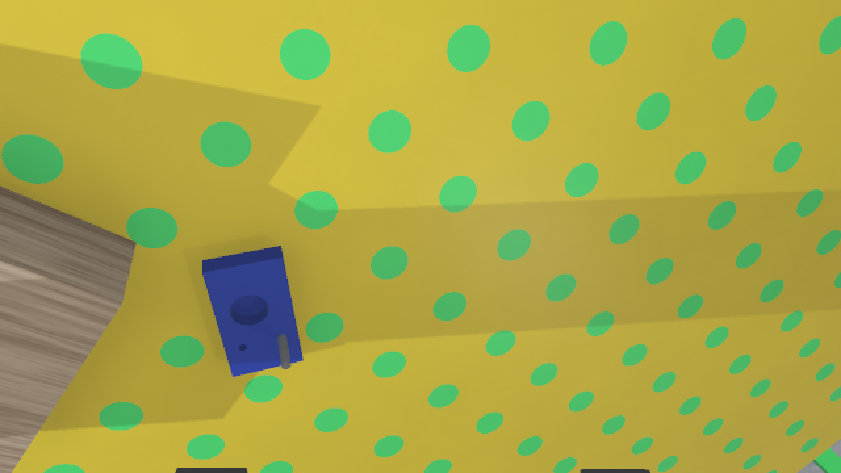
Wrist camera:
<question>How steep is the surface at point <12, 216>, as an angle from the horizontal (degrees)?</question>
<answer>90 degrees</answer>
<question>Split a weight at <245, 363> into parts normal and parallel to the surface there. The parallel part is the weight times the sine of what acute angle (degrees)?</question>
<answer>0 degrees</answer>
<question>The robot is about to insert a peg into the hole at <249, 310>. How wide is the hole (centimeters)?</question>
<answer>2 cm</answer>
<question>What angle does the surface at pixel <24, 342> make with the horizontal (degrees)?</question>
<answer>0 degrees</answer>
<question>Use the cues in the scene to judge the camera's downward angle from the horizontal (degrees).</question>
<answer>55 degrees</answer>
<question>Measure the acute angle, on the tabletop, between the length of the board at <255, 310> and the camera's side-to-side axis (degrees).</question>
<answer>88 degrees</answer>
